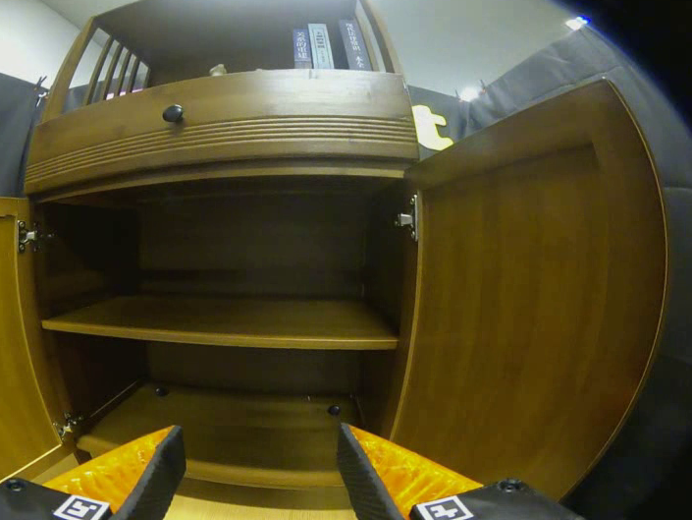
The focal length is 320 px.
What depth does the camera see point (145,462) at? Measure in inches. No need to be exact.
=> Point (145,462) sits about 3 in away.
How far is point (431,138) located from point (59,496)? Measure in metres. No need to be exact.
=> roughly 1.23 m
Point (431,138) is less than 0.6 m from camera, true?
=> No
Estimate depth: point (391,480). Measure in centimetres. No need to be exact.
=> Approximately 9 cm.
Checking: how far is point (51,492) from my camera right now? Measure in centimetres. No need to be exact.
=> Looks like 3 cm.
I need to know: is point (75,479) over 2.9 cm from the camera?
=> Yes
